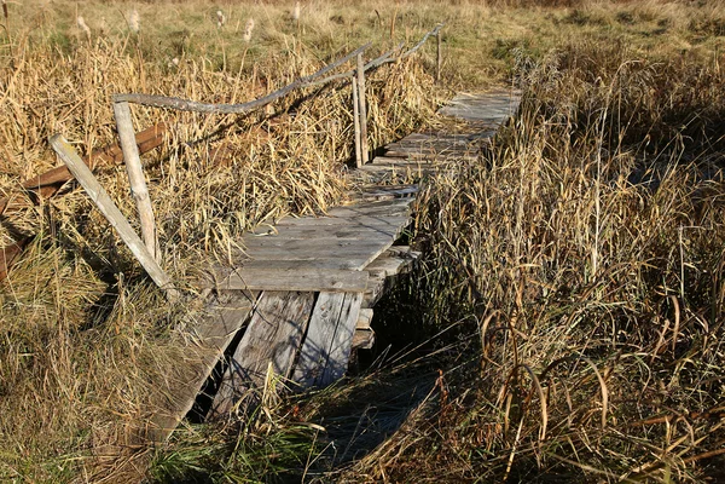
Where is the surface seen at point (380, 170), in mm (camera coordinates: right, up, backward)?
(155, 635, -6301)

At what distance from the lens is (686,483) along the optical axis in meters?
2.47

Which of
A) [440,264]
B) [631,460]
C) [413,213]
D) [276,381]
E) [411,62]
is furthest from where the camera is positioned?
[411,62]

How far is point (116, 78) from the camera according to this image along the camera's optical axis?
667cm

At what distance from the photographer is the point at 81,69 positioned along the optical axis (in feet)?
22.6

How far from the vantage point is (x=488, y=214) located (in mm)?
4309

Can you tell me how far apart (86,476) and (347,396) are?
1.12 meters

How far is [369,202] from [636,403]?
298cm

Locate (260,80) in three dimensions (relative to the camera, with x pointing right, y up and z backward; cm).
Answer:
(-108, 171, -755)

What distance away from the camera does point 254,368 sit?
11.4ft

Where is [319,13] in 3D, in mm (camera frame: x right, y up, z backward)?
(-832, 4416, -13820)

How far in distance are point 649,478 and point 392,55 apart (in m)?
6.46

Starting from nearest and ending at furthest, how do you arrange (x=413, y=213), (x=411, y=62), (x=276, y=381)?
(x=276, y=381)
(x=413, y=213)
(x=411, y=62)

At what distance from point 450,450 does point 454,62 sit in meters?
9.66

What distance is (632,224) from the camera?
4320 millimetres

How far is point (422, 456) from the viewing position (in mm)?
2658

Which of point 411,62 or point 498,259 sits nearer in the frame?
point 498,259

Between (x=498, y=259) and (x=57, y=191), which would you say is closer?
(x=498, y=259)

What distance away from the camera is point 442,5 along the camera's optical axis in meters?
15.6

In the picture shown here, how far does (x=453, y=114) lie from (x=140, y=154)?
13.3 feet

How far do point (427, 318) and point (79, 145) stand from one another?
3551mm

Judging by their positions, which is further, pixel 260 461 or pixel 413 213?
pixel 413 213

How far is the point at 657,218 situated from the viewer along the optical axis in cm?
433
